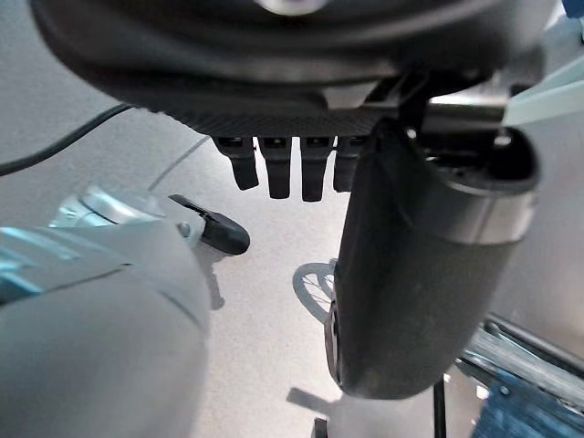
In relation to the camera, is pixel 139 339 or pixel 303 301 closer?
pixel 139 339

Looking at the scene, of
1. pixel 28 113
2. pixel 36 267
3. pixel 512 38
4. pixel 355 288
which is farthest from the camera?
pixel 28 113

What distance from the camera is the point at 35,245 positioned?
106 mm

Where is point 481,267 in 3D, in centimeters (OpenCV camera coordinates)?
(2.9, 0.6, 4.5)

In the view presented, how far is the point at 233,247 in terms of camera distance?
1.965 ft

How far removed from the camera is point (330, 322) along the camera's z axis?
8.1 centimetres

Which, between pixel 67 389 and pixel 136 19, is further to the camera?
pixel 67 389

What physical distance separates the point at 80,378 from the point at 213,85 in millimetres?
127

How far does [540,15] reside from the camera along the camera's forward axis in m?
0.04

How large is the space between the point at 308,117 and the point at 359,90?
1.7cm

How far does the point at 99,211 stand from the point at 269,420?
23.40 inches

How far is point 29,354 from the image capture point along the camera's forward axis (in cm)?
10.0

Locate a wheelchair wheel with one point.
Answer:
(315, 287)

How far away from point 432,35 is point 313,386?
0.73 metres

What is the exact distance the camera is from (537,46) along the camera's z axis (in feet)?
0.14

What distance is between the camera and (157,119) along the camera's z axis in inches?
23.45

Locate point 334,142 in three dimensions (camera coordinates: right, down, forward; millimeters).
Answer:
(13, -38, 121)

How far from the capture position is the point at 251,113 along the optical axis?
0.205 ft
